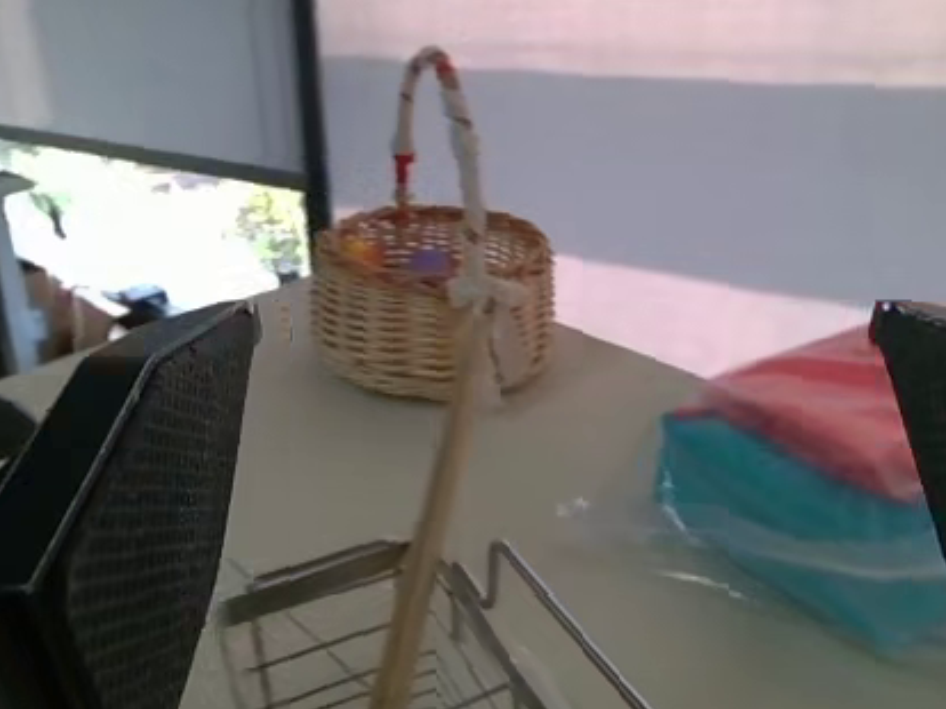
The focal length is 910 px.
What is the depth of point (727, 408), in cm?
53.3
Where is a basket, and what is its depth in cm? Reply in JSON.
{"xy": [373, 282], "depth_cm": 66.9}
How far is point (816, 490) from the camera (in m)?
0.46
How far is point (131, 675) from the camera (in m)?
0.07
